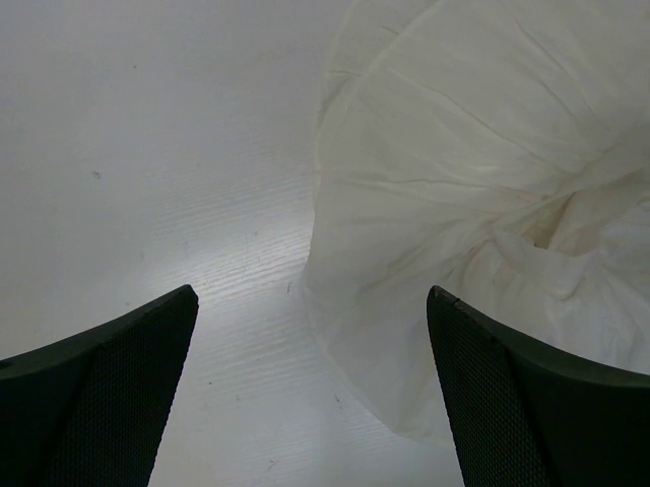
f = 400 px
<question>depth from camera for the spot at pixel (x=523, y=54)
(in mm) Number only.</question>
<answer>334</answer>
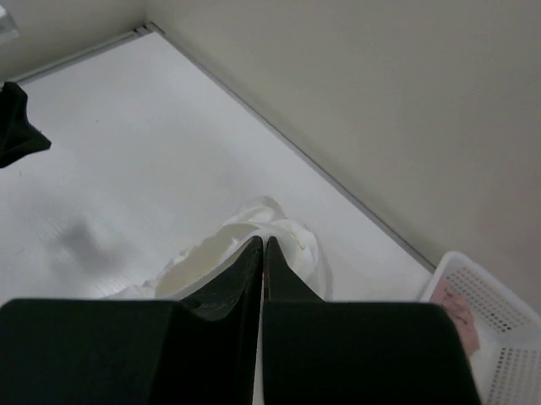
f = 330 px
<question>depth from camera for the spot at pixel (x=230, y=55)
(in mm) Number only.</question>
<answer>758</answer>
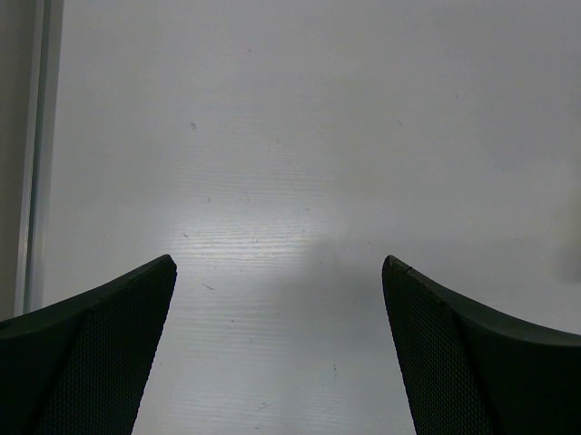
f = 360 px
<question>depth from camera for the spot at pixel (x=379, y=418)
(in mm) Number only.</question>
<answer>336</answer>
